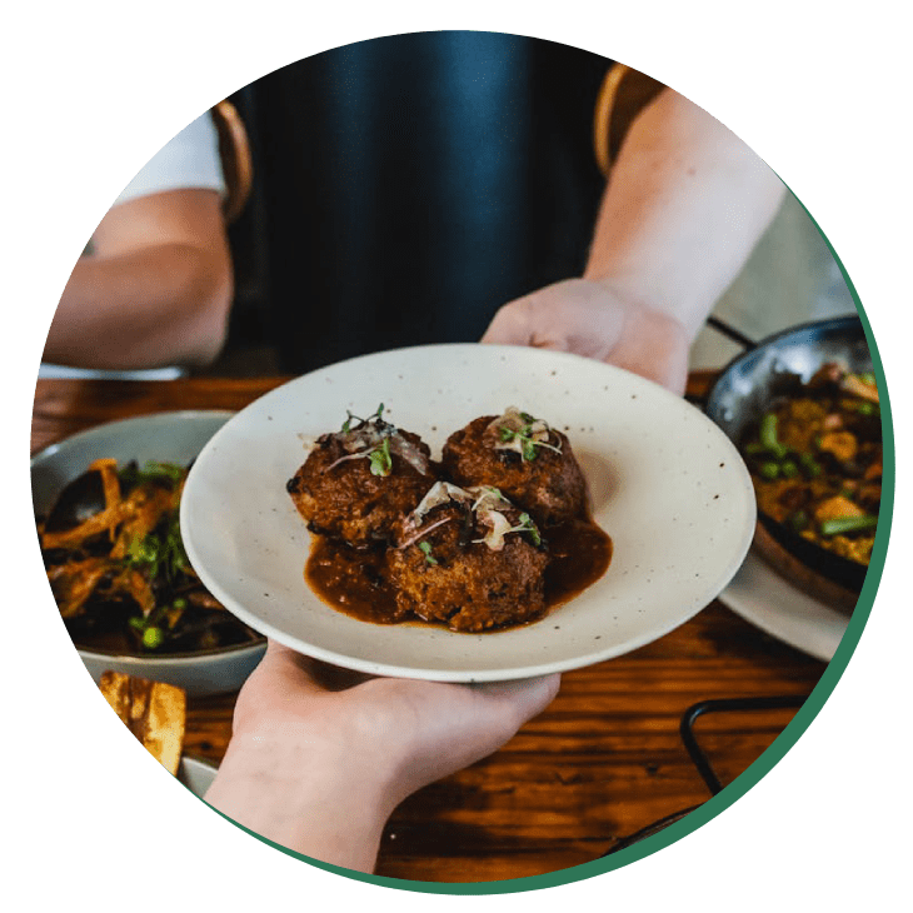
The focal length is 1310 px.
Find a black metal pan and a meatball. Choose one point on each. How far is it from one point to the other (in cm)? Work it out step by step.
Black metal pan: pixel (778, 382), depth ≈ 77.6 cm
Meatball: pixel (468, 560), depth ≈ 58.0 cm
Difference across the image ≈ 20.6 cm
Depth difference = 77.6 - 58.0 = 19.6 cm
Distance = √(difference across the image² + depth difference²) = √(20.6² + 19.6²) = 28.4 cm
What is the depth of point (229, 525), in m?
0.610
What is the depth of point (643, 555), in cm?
60.4
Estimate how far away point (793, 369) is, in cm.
78.0
